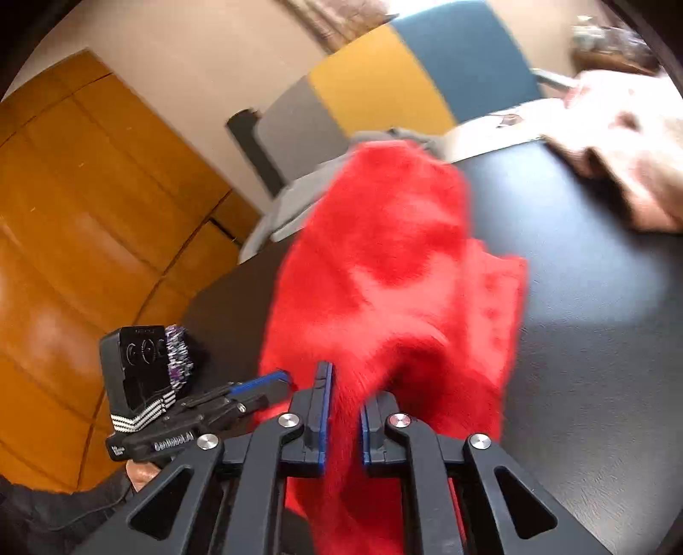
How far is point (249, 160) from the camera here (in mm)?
1054

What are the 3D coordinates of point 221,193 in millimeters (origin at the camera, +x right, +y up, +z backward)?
(-744, 650, -1425)

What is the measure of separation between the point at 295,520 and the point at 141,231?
4.561ft

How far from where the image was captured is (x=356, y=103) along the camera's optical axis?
713mm

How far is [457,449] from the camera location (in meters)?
0.064

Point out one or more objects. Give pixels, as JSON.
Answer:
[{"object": "sweater", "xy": [393, 273]}, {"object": "grey garment", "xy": [295, 201]}]

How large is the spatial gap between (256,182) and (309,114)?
0.772m

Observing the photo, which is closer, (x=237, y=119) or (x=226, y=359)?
(x=226, y=359)

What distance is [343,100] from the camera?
716mm

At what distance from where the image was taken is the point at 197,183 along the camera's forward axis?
131.0 cm

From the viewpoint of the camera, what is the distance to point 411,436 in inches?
2.57

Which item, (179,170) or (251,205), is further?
(251,205)

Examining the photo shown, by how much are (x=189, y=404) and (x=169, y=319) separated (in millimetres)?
1128

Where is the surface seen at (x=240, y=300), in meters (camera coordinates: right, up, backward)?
(-0.191, -0.004, -0.474)

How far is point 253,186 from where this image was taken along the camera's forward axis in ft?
4.846

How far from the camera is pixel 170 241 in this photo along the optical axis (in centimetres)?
112.7

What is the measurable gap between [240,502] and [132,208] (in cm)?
149.9

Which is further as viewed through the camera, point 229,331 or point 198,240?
point 198,240
